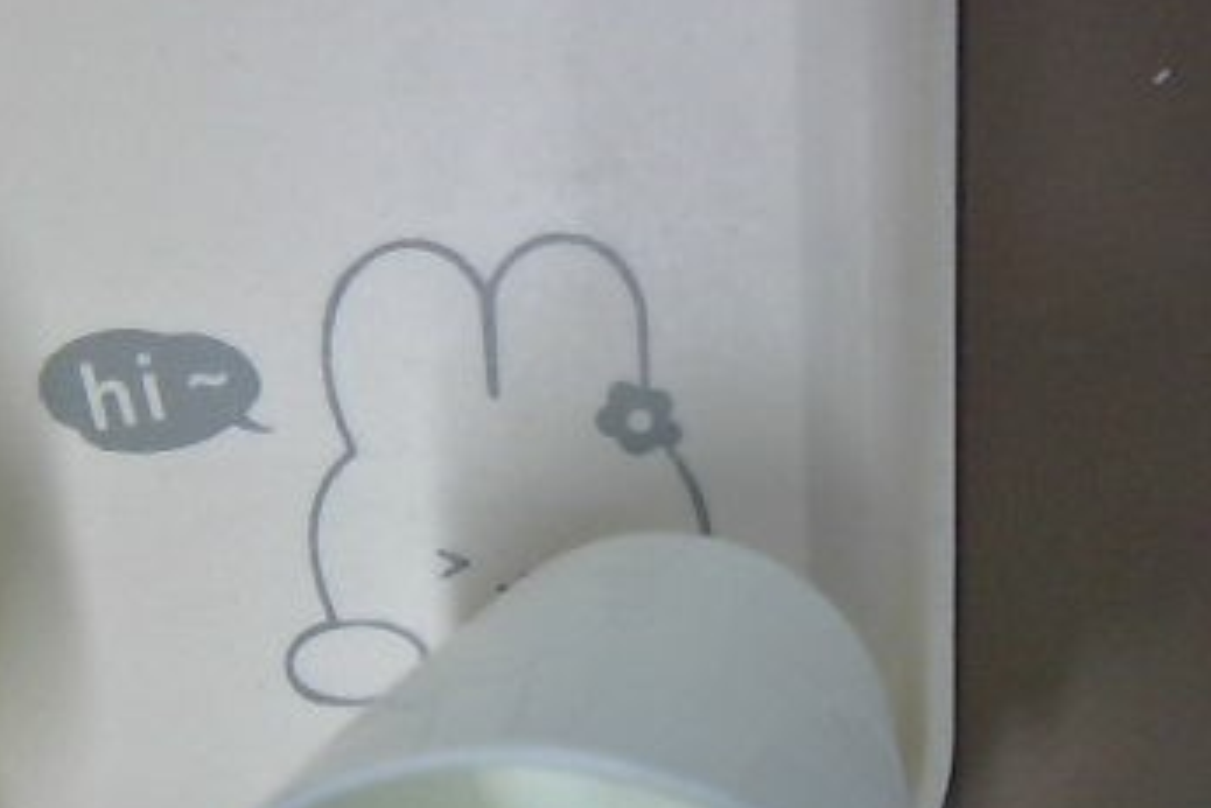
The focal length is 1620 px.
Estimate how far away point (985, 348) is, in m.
0.21
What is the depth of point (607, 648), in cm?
16.2
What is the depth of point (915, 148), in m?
0.20
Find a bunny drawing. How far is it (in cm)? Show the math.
Location: (509, 428)
Opposite edges: (315, 490), (661, 389)
Apparent size = sqrt((661 - 315)**2 + (490 - 389)**2) = 360 px
Real size ~ 4.8 cm
Depth = focal length * real size / apparent size = 1620 * 4.8 / 360 = 21.6 cm
